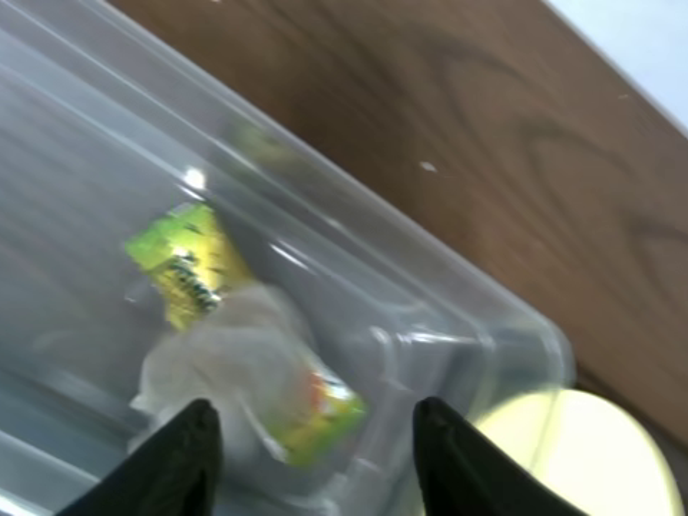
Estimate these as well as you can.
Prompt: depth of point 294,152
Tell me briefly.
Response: The camera sees point 294,152 at a depth of 25.9 centimetres.

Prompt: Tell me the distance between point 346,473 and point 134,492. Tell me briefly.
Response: As the crow flies, point 346,473 to point 134,492 is 21.0 centimetres.

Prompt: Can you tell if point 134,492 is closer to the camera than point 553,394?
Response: yep

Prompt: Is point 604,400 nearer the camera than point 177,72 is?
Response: nope

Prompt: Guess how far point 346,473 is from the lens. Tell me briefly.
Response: The z-distance from the camera to point 346,473 is 24.9 centimetres.

